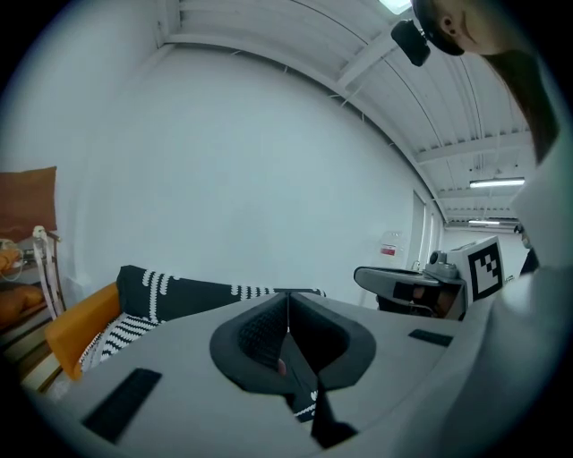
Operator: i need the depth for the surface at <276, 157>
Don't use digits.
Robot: one thousand eight millimetres
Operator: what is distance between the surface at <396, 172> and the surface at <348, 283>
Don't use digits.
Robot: two thousand seventy-three millimetres
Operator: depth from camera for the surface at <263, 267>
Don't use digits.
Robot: nine hundred seventy-nine millimetres
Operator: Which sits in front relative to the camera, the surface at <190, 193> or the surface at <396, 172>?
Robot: the surface at <190, 193>
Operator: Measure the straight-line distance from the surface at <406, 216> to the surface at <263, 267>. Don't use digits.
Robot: two thousand seven hundred twenty-four millimetres
